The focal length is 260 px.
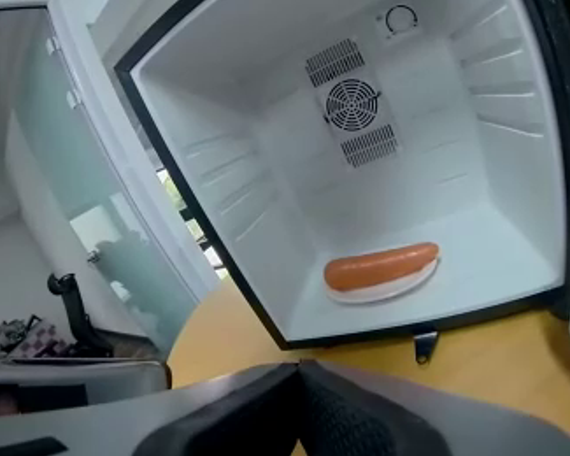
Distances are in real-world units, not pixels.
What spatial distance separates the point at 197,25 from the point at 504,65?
12.24 inches

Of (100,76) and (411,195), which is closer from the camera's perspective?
(411,195)

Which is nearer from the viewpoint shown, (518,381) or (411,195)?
(518,381)

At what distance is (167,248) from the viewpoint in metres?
1.289

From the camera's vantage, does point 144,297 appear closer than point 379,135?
No

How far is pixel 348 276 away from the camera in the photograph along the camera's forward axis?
0.372m

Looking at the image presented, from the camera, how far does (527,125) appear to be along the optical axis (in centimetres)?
19.5

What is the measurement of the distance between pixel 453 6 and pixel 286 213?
0.394m

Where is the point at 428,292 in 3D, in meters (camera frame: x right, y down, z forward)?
(0.185, 0.083, 0.309)

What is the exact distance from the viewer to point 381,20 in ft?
1.049

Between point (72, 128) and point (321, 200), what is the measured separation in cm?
141.8

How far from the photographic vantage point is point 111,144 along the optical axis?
1122 mm

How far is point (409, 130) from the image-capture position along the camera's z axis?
381 mm

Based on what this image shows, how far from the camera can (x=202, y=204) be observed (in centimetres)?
31.2

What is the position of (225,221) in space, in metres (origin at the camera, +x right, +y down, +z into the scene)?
(-0.075, -0.008, 0.330)

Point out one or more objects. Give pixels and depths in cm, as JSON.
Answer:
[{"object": "sausage", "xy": [381, 267], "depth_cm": 35.2}]

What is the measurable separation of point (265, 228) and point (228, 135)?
5.92 inches

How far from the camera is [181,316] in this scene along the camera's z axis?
152.1cm
